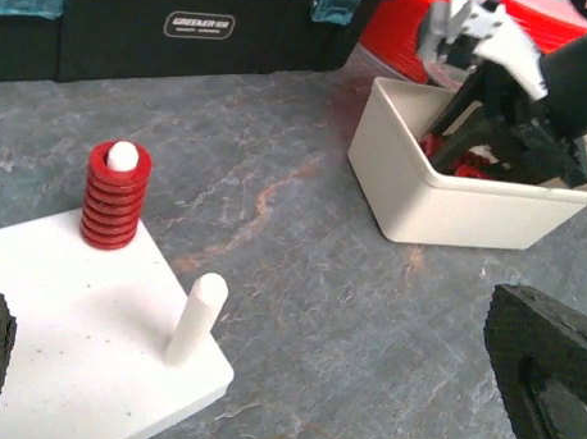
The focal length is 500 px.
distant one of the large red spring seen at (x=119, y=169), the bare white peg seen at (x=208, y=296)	large red spring
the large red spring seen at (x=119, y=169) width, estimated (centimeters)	2.9
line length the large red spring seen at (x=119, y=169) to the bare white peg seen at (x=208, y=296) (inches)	3.2
